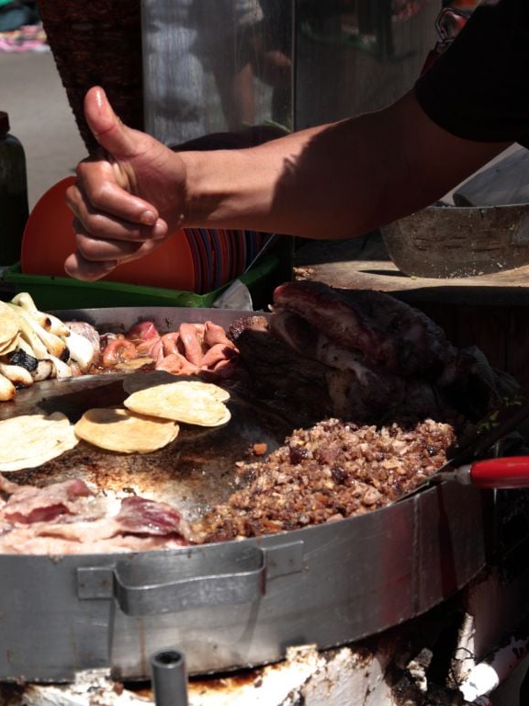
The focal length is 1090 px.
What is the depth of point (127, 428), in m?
2.586
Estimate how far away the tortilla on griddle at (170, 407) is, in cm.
268.9
